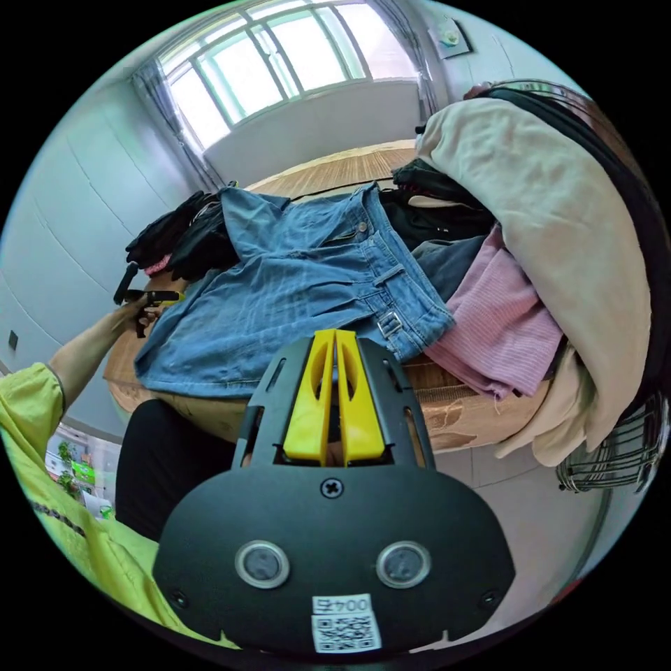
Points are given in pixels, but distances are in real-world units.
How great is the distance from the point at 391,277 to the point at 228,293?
1.420ft

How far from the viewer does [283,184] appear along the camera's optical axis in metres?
0.99

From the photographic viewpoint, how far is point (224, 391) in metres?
0.34

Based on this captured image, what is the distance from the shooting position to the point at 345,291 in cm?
34.6

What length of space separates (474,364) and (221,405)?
17.36 inches

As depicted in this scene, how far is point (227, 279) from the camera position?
0.51 m

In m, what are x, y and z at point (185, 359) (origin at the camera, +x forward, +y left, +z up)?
(0.403, 0.379, -0.042)

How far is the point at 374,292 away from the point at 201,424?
1.671 ft

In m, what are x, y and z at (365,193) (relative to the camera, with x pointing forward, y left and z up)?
(0.460, -0.079, 0.420)

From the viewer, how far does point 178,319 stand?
52.2 centimetres

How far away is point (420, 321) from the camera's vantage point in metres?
0.25

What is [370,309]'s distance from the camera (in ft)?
1.05

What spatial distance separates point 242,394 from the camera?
320 mm

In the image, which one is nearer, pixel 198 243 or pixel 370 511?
pixel 370 511

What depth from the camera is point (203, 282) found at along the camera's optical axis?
0.58m

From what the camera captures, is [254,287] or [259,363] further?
[254,287]

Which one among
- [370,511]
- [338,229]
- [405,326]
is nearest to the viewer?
[370,511]

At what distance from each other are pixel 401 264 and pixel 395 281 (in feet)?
0.13

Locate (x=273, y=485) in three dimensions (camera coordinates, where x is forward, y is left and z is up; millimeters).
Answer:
(46, 18, -41)

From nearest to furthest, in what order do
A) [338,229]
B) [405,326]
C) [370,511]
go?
[370,511], [405,326], [338,229]

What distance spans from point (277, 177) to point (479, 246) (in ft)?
5.33

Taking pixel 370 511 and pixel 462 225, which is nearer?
pixel 370 511

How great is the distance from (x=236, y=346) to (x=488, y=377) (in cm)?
41.4
